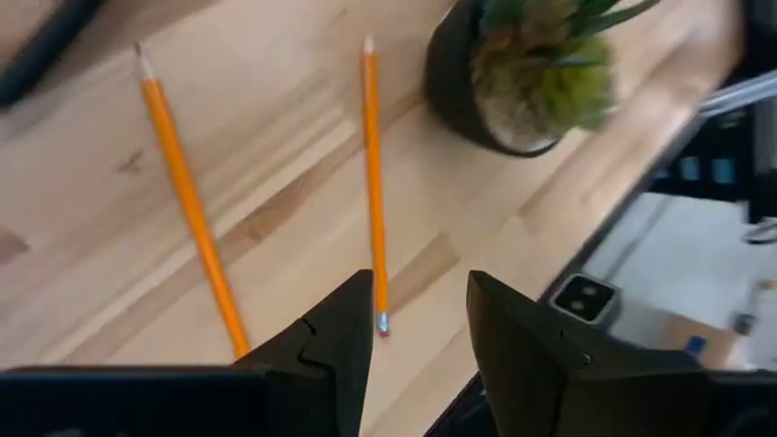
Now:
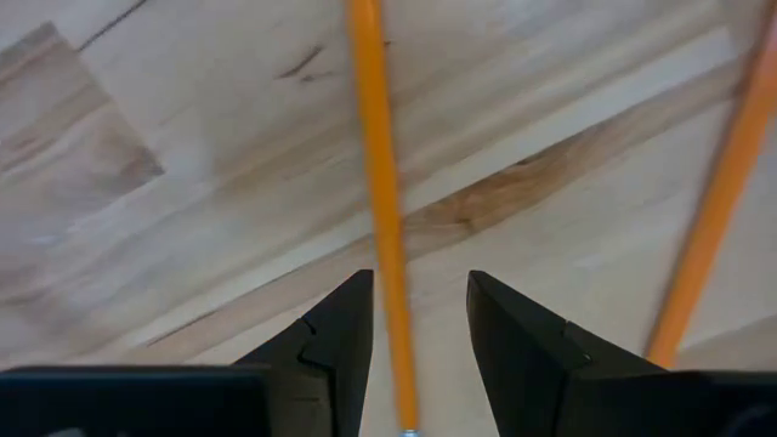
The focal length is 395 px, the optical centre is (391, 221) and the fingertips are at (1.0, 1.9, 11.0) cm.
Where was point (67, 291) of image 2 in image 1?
out of view
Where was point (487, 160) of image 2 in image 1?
[253, 200]
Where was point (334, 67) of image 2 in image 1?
[153, 162]
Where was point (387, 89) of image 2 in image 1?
[188, 170]
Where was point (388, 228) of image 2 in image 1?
[207, 249]
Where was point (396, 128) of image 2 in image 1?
[198, 190]
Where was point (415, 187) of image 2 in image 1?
[218, 222]
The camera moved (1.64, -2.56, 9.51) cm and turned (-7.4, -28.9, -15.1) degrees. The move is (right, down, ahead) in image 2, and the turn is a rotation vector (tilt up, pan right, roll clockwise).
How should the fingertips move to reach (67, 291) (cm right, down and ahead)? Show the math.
Match in image 1: out of view, so can't triangulate
Depth by eye ≈ 12.5 cm
Right of the camera ≈ -10.4 cm
Down from the camera ≈ 2.3 cm
From the fingertips = (right, down, depth) − fingertips = (-10.4, 2.3, 12.5) − (1.0, 1.9, 11.0) = (-11.4, 0.4, 1.5) cm
Between the fingers? no
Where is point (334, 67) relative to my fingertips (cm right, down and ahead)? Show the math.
Match in image 1: (153, 162)
Lens distortion: small
Corrected for the turn = (153, 162) rotated by (7.4, 28.9, 15.1) degrees = (397, 90)
Parallax in x = 397 − 334 = 63 px
Pixels from centre = 397 − 391 = 6 px
Depth = (focal length × move right − pixels from centre × move ahead) ÷ parallax = (395 × 1.64 − 6 × 9.51) ÷ 63 = (647.8 − 57.06) ÷ 63 = 590.74 ÷ 63 = 9.4 cm
Right of the camera = (x − centre x) × depth ÷ focal length = (334 − 391) × 9.4 ÷ 395 = -1.4 cm
Down from the camera = (y − centre y) × depth ÷ focal length = (67 − 221) × 9.4 ÷ 395 = -3.7 cm
From the fingertips = (right, down, depth) − fingertips = (-1.4, -3.7, 9.4) − (1.0, 1.9, 11.0) = (-2.4, -5.6, -1.6) cm
Between the fingers? no
